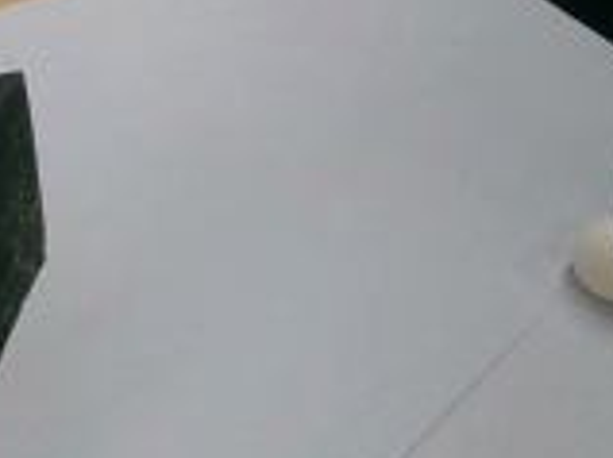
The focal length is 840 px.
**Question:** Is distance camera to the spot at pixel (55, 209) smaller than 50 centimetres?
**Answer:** Yep.

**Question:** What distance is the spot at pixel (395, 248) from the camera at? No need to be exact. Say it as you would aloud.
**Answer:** Thirty-nine centimetres.

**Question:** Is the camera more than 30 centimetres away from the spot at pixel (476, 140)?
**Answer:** Yep.

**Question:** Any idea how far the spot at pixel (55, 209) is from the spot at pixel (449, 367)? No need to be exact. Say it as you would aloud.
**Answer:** Eighteen centimetres.

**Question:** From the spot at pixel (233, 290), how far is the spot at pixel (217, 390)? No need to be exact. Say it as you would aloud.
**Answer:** Five centimetres.

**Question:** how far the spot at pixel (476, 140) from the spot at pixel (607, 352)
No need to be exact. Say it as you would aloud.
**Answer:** Fourteen centimetres.

